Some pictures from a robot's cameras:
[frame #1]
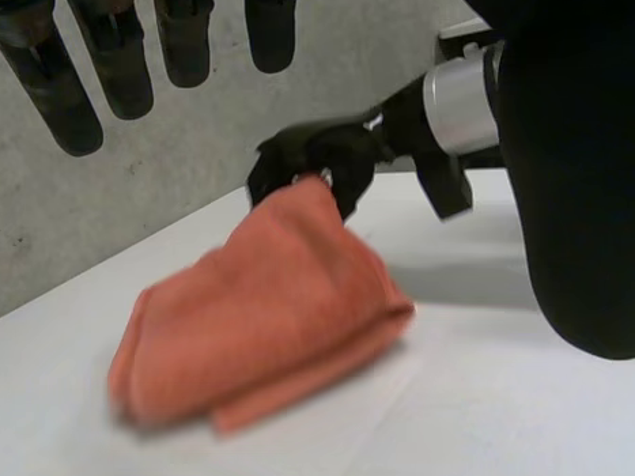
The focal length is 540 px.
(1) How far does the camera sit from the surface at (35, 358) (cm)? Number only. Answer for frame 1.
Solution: 50.8
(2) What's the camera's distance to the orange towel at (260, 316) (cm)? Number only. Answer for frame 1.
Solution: 36.7
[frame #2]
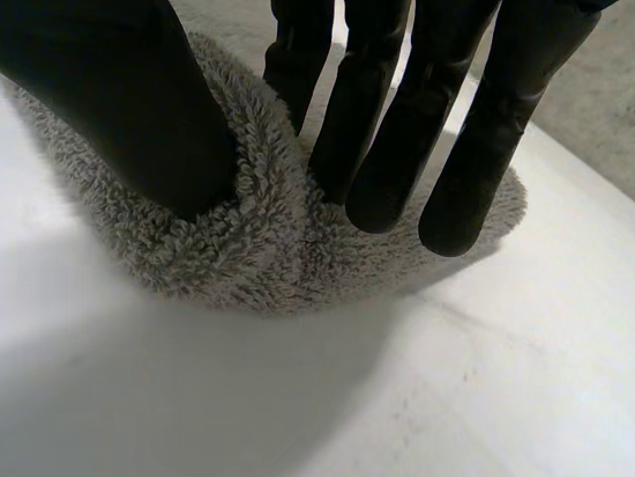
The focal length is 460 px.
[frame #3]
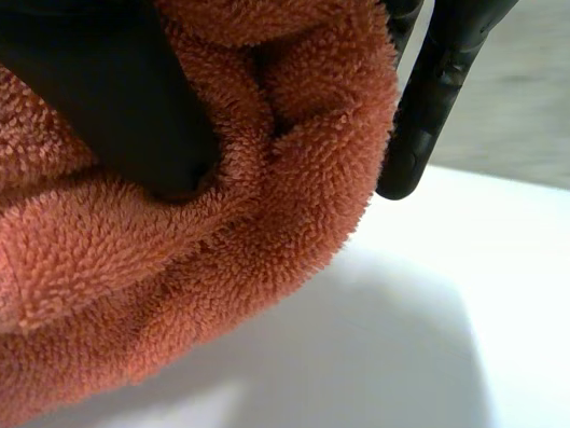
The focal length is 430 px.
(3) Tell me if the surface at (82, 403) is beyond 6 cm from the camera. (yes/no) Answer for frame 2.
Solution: yes
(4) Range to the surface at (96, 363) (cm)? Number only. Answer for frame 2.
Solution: 10.1
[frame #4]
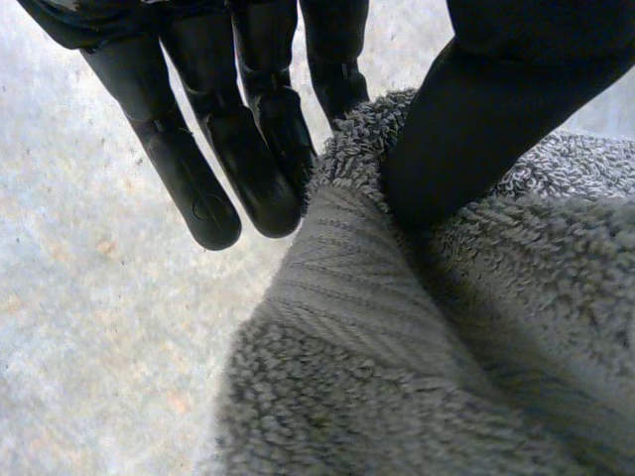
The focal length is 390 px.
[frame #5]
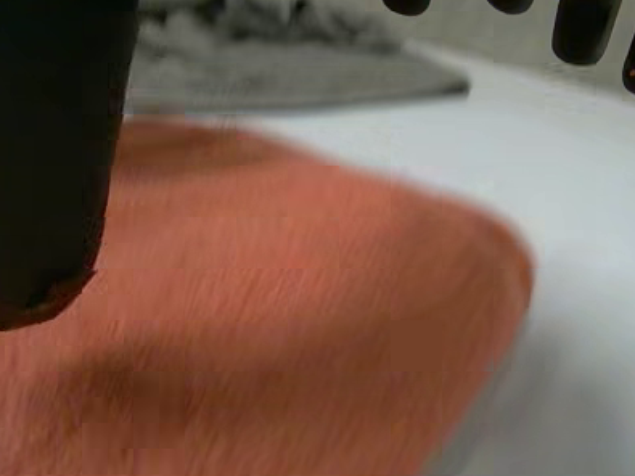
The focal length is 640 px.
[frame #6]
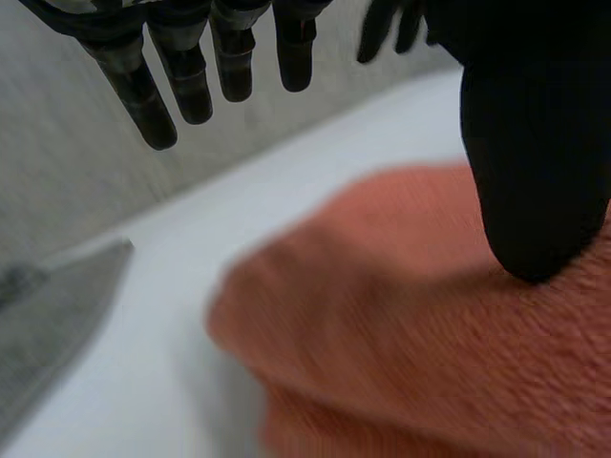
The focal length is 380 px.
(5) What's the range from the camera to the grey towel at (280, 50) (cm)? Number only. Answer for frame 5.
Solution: 56.3
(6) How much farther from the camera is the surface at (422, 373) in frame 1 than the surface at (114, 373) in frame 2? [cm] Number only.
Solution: 26.4
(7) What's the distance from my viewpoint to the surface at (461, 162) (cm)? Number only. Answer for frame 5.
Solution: 39.7
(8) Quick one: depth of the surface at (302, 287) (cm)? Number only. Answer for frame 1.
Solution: 37.0
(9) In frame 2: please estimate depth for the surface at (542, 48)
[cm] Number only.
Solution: 9.9
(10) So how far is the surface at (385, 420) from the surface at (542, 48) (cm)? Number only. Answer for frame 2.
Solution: 10.1
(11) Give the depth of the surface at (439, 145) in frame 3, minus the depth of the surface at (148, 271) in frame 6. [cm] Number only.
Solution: 11.8
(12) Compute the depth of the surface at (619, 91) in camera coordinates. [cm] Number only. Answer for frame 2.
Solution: 54.5
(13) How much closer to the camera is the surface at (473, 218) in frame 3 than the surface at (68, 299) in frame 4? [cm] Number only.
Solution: 25.6
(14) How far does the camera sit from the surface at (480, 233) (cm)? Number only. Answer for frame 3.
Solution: 28.3
